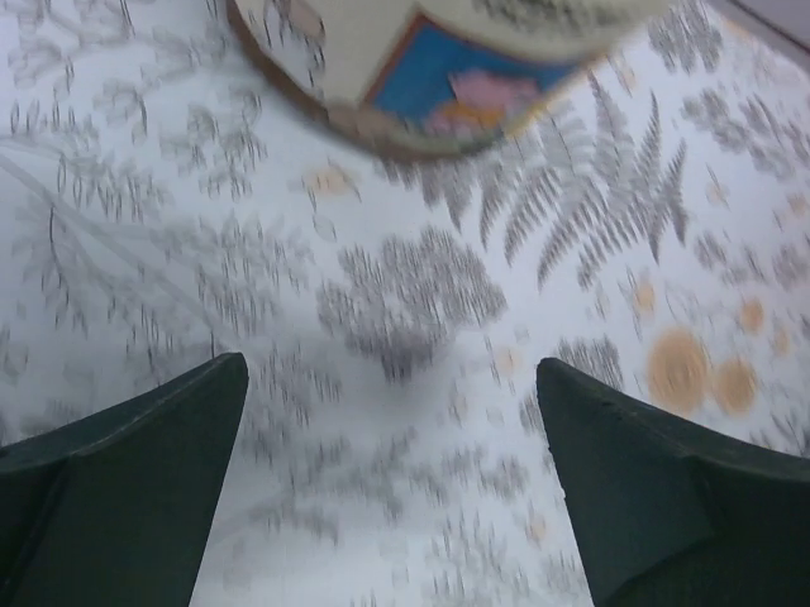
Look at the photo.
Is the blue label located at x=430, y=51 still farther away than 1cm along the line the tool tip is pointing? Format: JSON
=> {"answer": true}
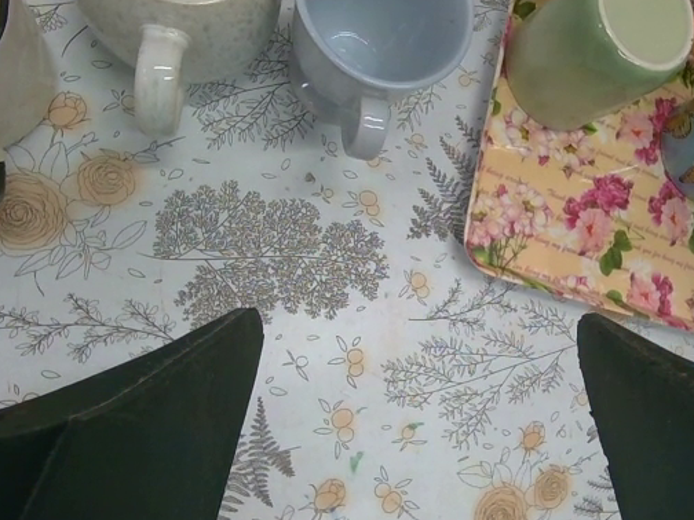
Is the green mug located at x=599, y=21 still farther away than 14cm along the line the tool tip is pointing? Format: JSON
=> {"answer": true}
